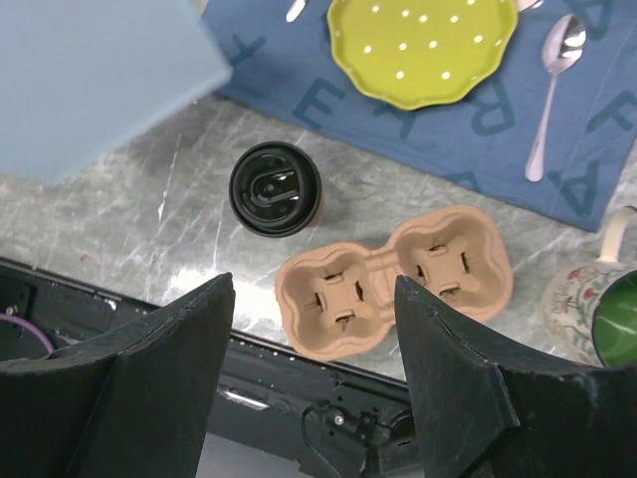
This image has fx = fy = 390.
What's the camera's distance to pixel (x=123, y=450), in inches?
2.9 in

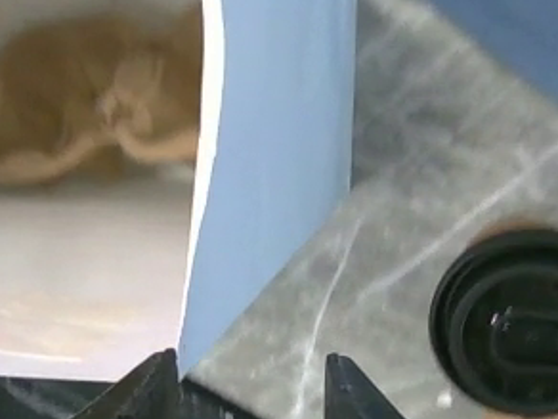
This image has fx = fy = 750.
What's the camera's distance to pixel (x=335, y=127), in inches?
14.1 in

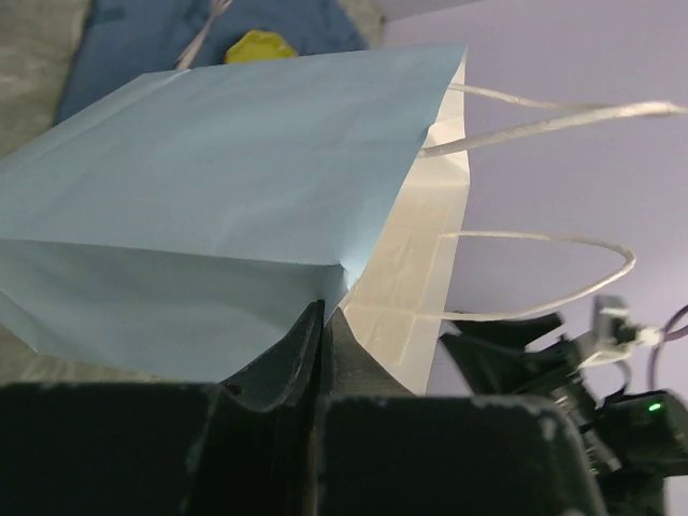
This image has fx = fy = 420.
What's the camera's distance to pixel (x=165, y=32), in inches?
17.9 in

